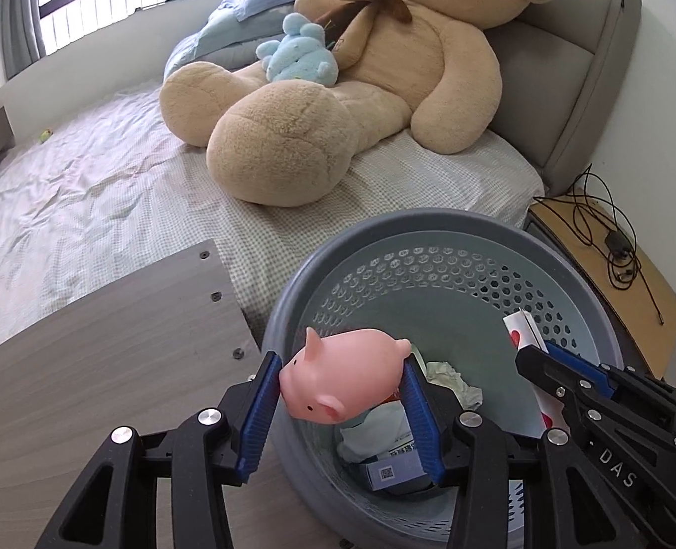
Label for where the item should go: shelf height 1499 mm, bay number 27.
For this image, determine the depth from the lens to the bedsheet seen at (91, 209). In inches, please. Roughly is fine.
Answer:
17
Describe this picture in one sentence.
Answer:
A gripper holds a pink toy pig over a grey basket beside a bed with plush toys on it.
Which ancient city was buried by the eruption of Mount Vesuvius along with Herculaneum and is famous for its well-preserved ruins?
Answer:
Pompeii
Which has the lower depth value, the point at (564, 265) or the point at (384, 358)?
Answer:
point at (384, 358)
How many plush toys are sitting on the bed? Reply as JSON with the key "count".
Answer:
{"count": 2}
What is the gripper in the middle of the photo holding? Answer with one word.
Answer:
Pig
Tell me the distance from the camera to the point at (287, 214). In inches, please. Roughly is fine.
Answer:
17
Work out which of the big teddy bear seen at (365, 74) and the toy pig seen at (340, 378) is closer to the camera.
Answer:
toy pig
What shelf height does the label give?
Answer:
1499 mm
